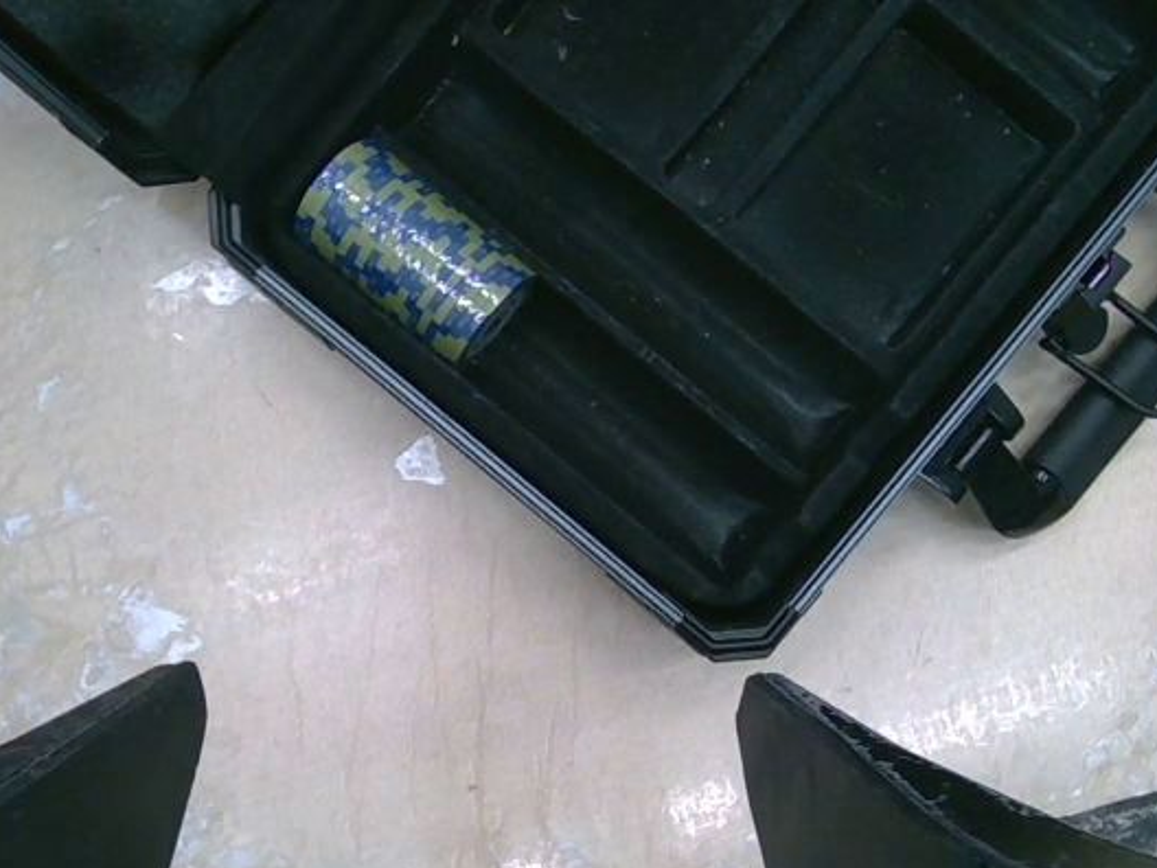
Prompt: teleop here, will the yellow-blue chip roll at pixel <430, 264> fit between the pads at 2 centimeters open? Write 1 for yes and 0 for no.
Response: 0

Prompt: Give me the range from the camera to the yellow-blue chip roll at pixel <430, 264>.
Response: 28.0 centimeters

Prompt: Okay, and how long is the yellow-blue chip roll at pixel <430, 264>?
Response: 6.9 centimeters

